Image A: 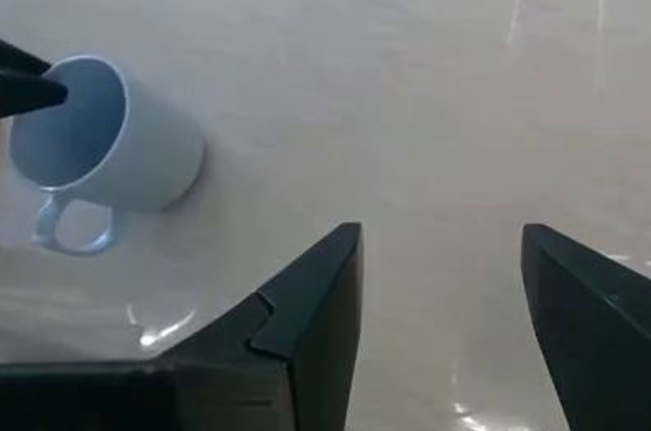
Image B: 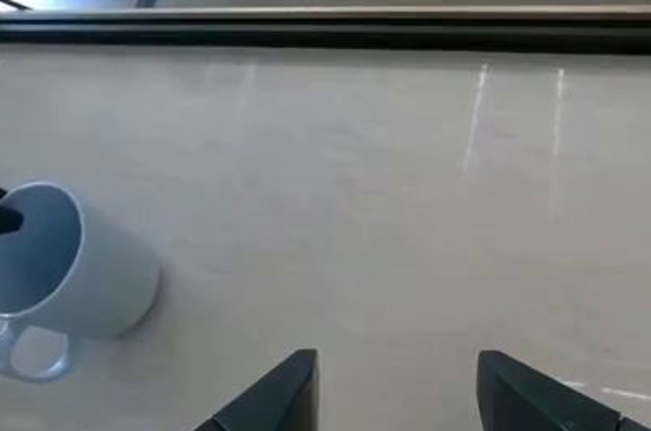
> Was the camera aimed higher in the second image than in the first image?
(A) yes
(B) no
A
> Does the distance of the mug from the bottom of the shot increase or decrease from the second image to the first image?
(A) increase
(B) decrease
A
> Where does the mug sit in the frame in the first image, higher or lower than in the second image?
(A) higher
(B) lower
A
